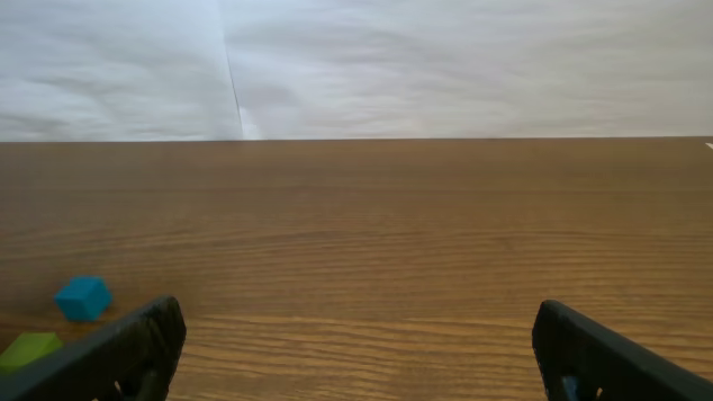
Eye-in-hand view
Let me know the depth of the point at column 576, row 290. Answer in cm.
About 33.1 centimetres from the camera.
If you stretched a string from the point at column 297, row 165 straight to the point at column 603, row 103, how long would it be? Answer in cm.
My estimate is 49.3 centimetres.
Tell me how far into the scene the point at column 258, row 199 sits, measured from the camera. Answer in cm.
Roughly 48.0 centimetres from the viewpoint.
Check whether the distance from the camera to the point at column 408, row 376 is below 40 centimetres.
Yes.
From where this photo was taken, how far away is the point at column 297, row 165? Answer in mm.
Roughly 562 millimetres from the viewpoint.
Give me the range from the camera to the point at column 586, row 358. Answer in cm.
I'd say 7.5 centimetres.
